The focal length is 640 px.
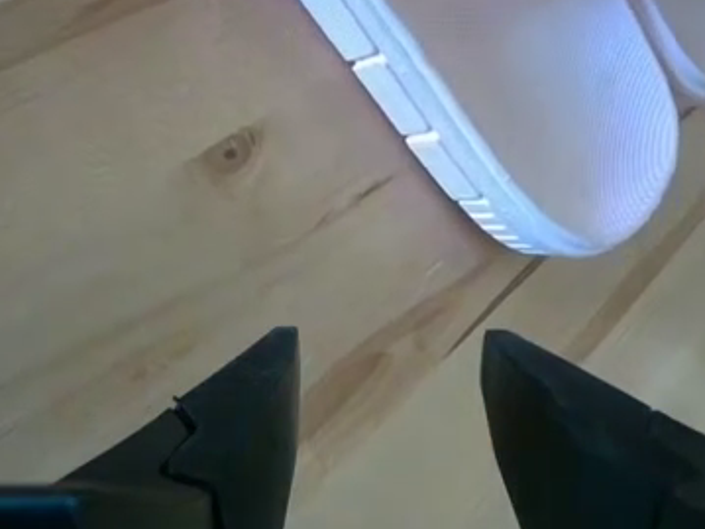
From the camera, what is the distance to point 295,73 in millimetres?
157

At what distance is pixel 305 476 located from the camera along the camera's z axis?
16.6 centimetres

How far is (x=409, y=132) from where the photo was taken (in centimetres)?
17.2

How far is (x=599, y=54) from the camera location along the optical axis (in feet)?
0.617

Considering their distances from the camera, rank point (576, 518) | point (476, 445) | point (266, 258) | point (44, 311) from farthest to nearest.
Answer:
point (476, 445), point (266, 258), point (44, 311), point (576, 518)

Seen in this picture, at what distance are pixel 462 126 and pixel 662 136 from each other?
8.3 centimetres

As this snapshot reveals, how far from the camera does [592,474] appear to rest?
0.232ft

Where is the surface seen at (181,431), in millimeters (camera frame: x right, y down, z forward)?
(-19, 18, 69)

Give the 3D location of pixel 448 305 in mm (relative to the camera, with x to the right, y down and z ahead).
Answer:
(29, 12, 192)

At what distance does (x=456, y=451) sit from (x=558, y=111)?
10.5 cm

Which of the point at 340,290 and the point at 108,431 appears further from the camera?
the point at 340,290

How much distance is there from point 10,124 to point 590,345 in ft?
0.648

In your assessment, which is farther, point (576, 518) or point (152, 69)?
point (152, 69)

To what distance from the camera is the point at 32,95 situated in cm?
12.4

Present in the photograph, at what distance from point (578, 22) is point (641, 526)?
0.518ft

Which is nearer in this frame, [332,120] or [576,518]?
[576,518]

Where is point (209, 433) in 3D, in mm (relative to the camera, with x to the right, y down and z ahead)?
(-15, 18, 69)

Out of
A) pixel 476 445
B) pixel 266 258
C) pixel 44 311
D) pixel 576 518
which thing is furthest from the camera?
pixel 476 445

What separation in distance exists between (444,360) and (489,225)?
42 mm

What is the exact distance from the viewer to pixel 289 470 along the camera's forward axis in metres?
0.094

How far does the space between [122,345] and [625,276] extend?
188 mm

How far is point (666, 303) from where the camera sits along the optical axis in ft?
0.857

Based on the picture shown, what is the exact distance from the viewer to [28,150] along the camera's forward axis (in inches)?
4.87
